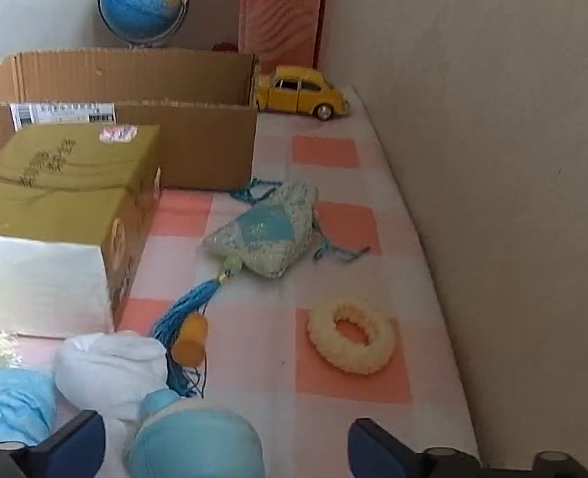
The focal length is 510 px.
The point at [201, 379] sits 21.9 centimetres from the camera.
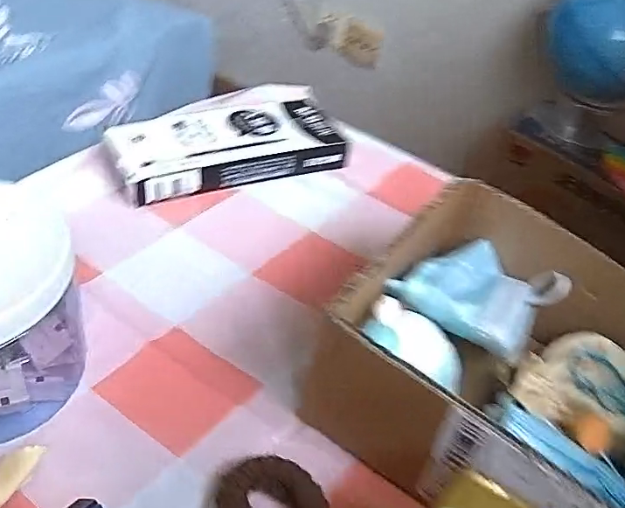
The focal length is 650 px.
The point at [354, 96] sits 141.1 centimetres from the camera.
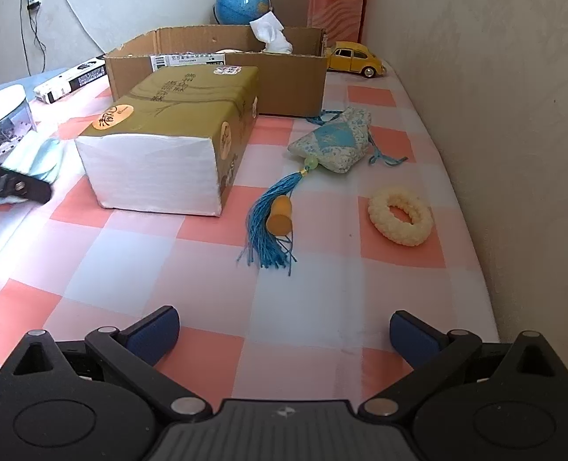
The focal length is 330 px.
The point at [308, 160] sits 23.0 centimetres from the camera.
